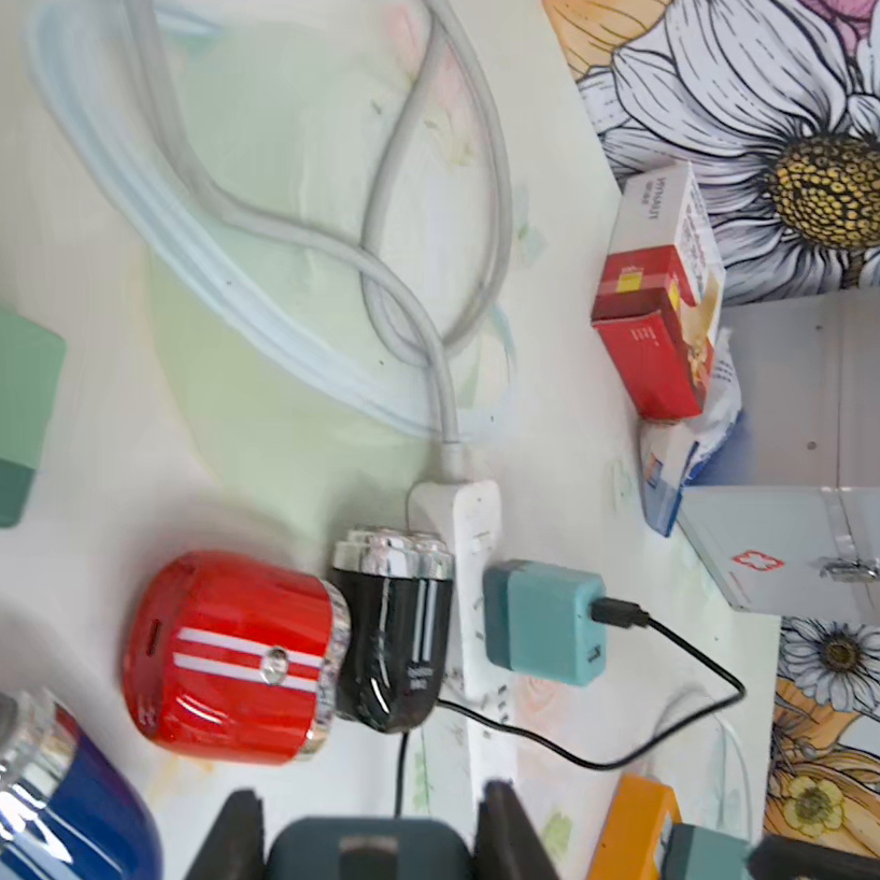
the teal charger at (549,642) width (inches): 1.9
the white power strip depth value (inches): 12.2
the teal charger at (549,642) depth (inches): 11.6
